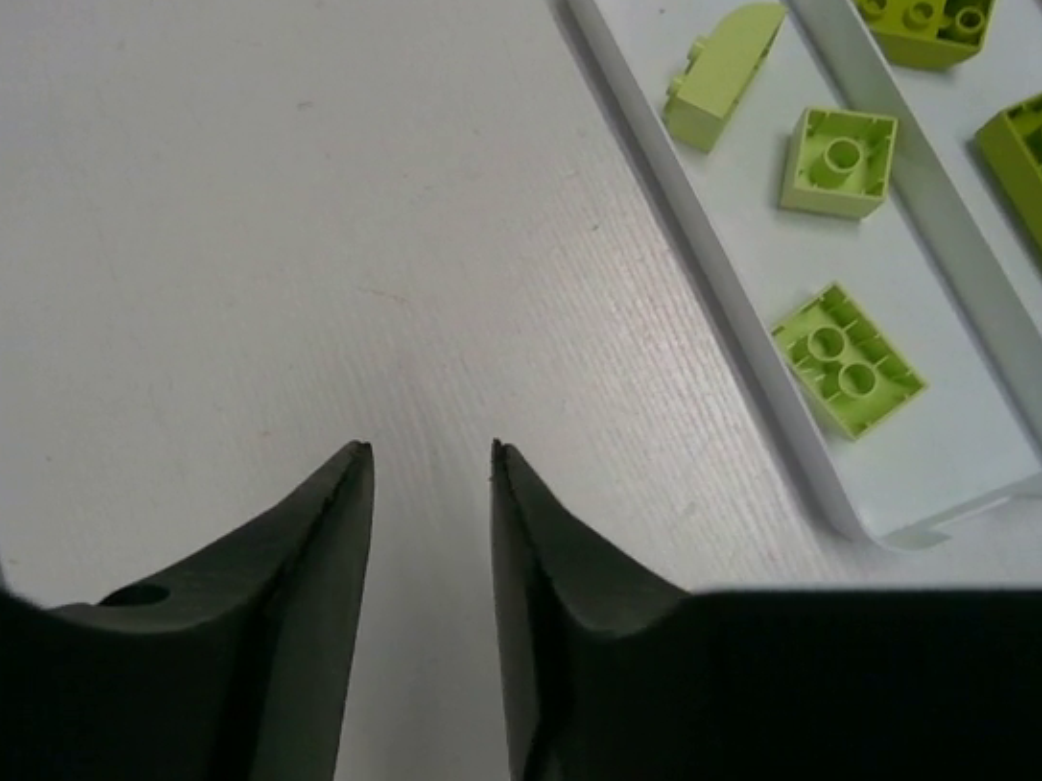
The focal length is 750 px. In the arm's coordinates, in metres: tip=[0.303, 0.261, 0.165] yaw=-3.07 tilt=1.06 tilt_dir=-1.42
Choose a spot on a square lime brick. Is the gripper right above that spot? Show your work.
Square lime brick: pixel (852, 375)
Going straight down, the gripper lands at: (498, 483)
Error right in the picture ≈ 0.127 m
Error up in the picture ≈ 0.038 m
Picture right, in the arm's axes = (cos(yaw), sin(yaw)) = (cos(-3.07), sin(-3.07)) = (-0.997, -0.072)
Picture up, in the arm's axes = (-sin(yaw), cos(yaw)) = (0.072, -0.997)
Move = error right × picture right + error up × picture up = 0.127 × (-0.997, -0.072) + 0.038 × (0.072, -0.997) = (-0.124, -0.047) m
New position = tip + move = (0.303, 0.261) + (-0.124, -0.047) = (0.179, 0.214) m
Length of the move = √((-0.124)² + (-0.047)²) = 0.133 m
Lined up (within 0.02 m)? 0.133 ≥ 0.02, so no
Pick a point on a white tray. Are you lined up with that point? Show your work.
White tray: pixel (937, 265)
Going straight down, the gripper lands at: (498, 483)
Error right in the picture ≈ 0.164 m
Error up in the picture ≈ 0.080 m
Picture right, in the arm's axes = (cos(yaw), sin(yaw)) = (cos(-3.07), sin(-3.07)) = (-0.997, -0.072)
Picture up, in the arm's axes = (-sin(yaw), cos(yaw)) = (0.072, -0.997)
Move = error right × picture right + error up × picture up = 0.164 × (-0.997, -0.072) + 0.080 × (0.072, -0.997) = (-0.158, -0.092) m
New position = tip + move = (0.303, 0.261) + (-0.158, -0.092) = (0.145, 0.169) m
Length of the move = √((-0.158)² + (-0.092)²) = 0.183 m
Lined up (within 0.02 m)? 0.183 ≥ 0.02, so no
